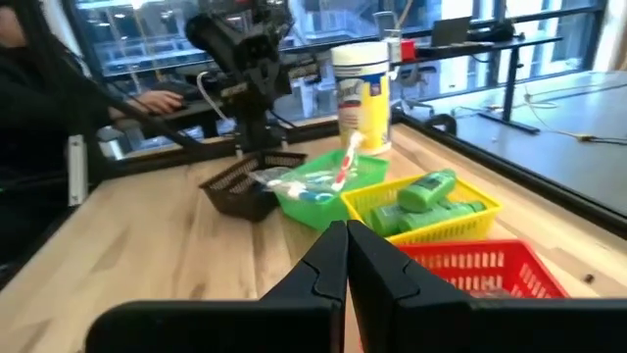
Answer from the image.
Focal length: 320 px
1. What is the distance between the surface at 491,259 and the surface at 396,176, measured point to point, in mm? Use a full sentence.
The surface at 396,176 lies at a distance from the surface at 491,259 of about 290 millimeters.
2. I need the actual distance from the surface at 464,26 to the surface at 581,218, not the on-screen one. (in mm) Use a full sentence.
The 3D distance between the surface at 464,26 and the surface at 581,218 comes to 3069 millimeters.
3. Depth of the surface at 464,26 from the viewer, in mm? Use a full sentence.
The scene depth at the surface at 464,26 is 2911 millimeters.
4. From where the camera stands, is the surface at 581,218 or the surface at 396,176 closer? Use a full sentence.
Between the surface at 581,218 and the surface at 396,176, the lens is nearest to the surface at 581,218.
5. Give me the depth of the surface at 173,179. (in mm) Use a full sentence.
The distance from the camera to the surface at 173,179 is 666 millimeters.
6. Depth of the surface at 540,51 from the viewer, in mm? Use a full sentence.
The surface at 540,51 sits 4098 millimeters from the camera.
